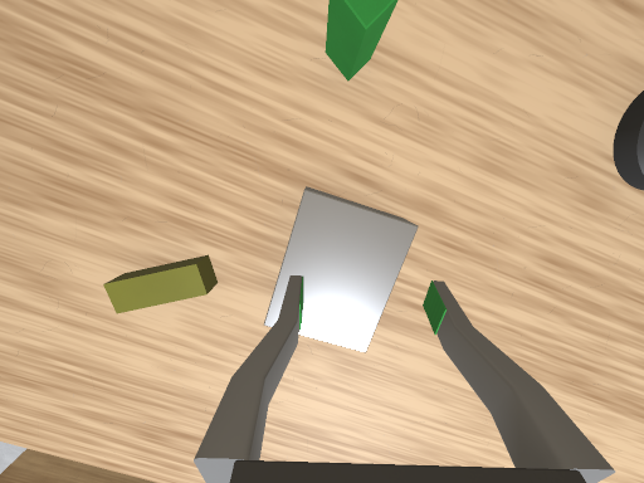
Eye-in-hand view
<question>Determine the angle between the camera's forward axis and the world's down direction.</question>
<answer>Approx. 14°.</answer>
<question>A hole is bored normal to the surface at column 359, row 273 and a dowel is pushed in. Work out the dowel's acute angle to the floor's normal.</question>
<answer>Approx. 0°.</answer>
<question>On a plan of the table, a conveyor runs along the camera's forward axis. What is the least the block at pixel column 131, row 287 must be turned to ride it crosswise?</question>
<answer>Approx. 12°.</answer>
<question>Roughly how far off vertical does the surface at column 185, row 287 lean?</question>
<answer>Approx. 90°.</answer>
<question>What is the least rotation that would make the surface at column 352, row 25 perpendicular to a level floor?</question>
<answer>Approx. 0°.</answer>
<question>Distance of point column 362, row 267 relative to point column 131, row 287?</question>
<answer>Approx. 18.4 cm.</answer>
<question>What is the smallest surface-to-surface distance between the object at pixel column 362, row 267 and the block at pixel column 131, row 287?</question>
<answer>Approx. 5.1 cm.</answer>
